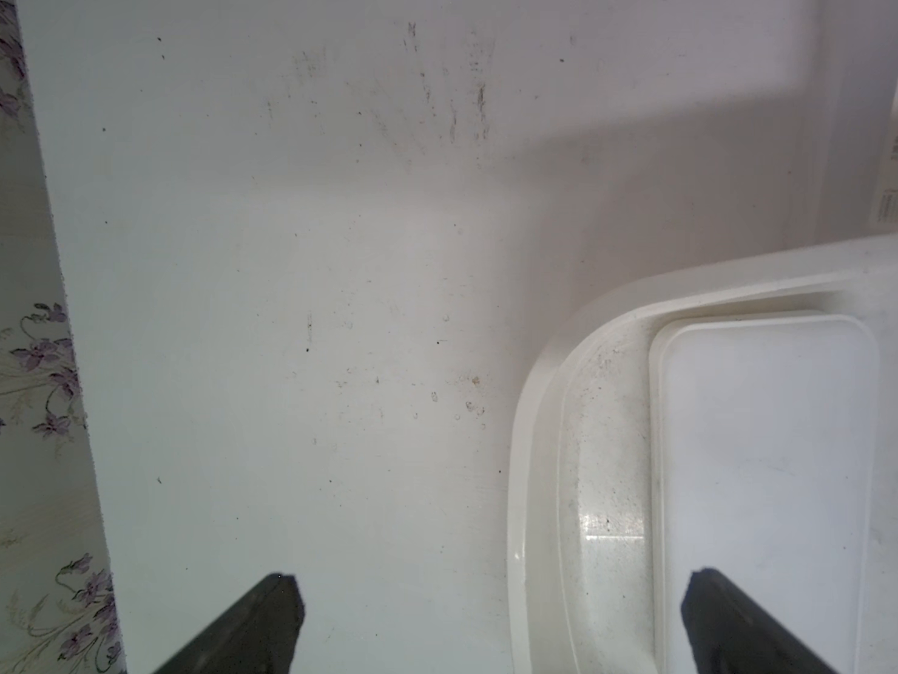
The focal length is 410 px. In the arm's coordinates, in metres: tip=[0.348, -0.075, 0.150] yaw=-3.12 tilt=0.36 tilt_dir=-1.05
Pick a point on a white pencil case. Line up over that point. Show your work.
White pencil case: pixel (764, 492)
Going straight down, the gripper lands at: (540, 412)
Error right in the image ≈ 0.107 m
Error up in the image ≈ -0.025 m
Image right, in the arm's axes = (cos(yaw), sin(yaw)) = (cos(-3.12), sin(-3.12)) = (-1.000, -0.022)
Image up, in the arm's axes = (-sin(yaw), cos(yaw)) = (0.022, -1.000)
Move = error right × image right + error up × image up = 0.107 × (-1.000, -0.022) + (-0.025) × (0.022, -1.000) = (-0.108, 0.023) m
New position = tip + move = (0.348, -0.075) + (-0.108, 0.023) = (0.240, -0.052) m
Length of the move = √((-0.108)² + 0.023²) = 0.110 m
Already lined up (within 0.02 m)? 0.110 ≥ 0.02, so no
